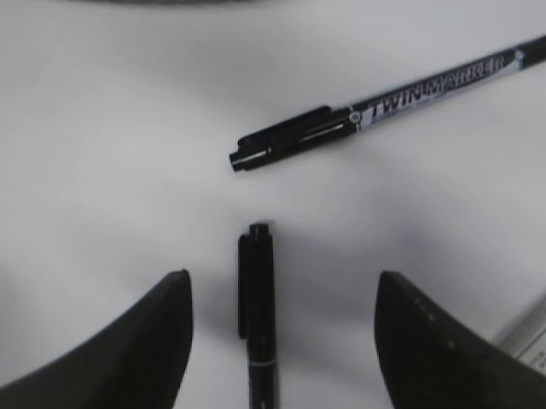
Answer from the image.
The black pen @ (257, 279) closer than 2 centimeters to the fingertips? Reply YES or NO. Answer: NO
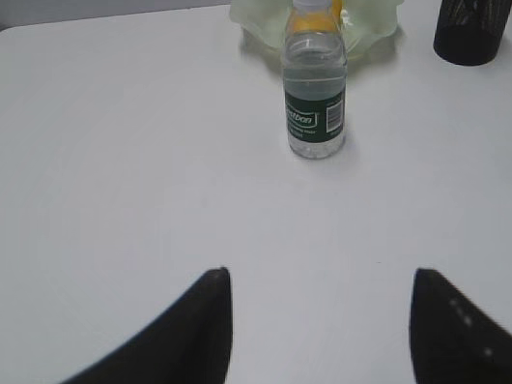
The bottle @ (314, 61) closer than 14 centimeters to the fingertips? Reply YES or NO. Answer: NO
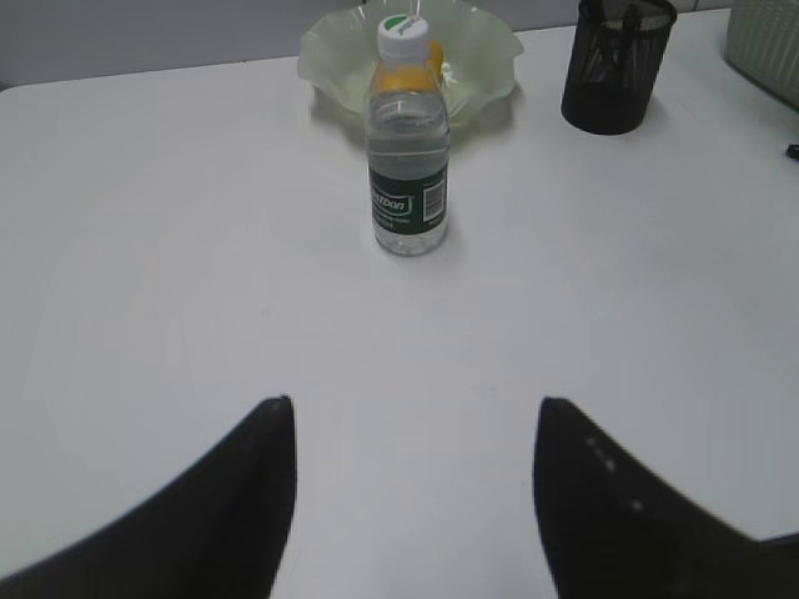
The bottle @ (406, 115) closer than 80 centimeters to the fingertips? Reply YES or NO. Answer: YES
